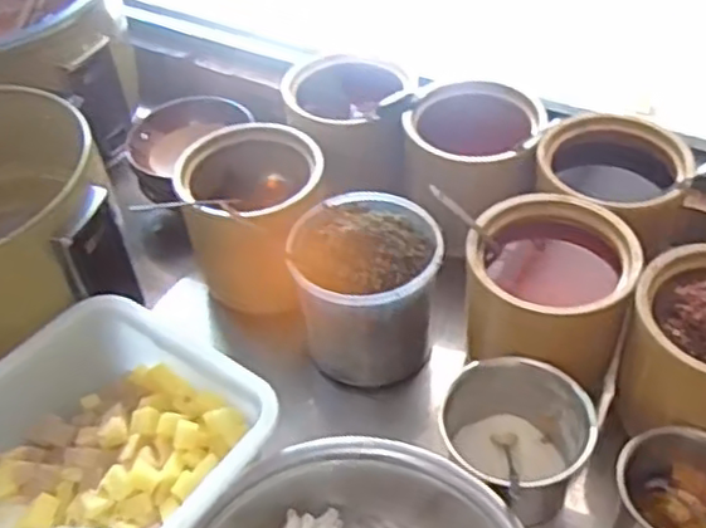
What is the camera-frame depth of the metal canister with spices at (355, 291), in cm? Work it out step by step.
Opposite edges: (365, 191), (365, 390)
Real size parallel to the image plane ≈ 21.1 cm
Size in pixels = 390 − 191 = 199 px
Focal length ≈ 810 px
Distance from the camera = focal length × real size / size in pixels = 810 × 21.1 / 199 = 85.9 cm
